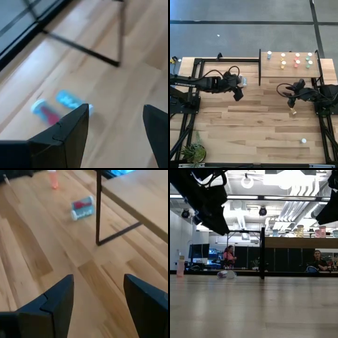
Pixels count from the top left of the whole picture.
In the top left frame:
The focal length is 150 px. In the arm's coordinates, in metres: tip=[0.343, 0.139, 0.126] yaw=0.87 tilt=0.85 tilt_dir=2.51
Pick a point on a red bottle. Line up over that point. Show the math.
Red bottle: pixel (43, 112)
Where the gripper would land: (118, 140)
Error right in the image ~ -0.121 m
Error up in the image ~ 0.044 m
Image right, in the arm's axes = (cos(yaw), sin(yaw)) = (cos(0.87), sin(0.87)) = (0.645, 0.764)
Image up, in the arm's axes = (-sin(yaw), cos(yaw)) = (-0.764, 0.645)
Move = error right * image right + error up * image up = -0.121 * (0.645, 0.764) + 0.044 * (-0.764, 0.645) = (-0.112, -0.064) m
New position = tip + move = (0.343, 0.139) + (-0.112, -0.064) = (0.231, 0.075) m
Distance to move = sqrt((-0.112)**2 + (-0.064)**2) = 0.129 m
Lined up before moving (within 0.02 m)? 0.129 >= 0.02, so no
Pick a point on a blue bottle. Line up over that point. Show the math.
Blue bottle: pixel (69, 99)
Where the gripper would land: (118, 140)
Error right in the image ~ -0.079 m
Error up in the image ~ 0.064 m
Image right, in the arm's axes = (cos(yaw), sin(yaw)) = (cos(0.87), sin(0.87)) = (0.645, 0.764)
Image up, in the arm's axes = (-sin(yaw), cos(yaw)) = (-0.764, 0.645)
Move = error right * image right + error up * image up = -0.079 * (0.645, 0.764) + 0.064 * (-0.764, 0.645) = (-0.100, -0.019) m
New position = tip + move = (0.343, 0.139) + (-0.100, -0.019) = (0.243, 0.120) m
Distance to move = sqrt((-0.100)**2 + (-0.019)**2) = 0.102 m
Lined up before moving (within 0.02 m)? 0.102 >= 0.02, so no
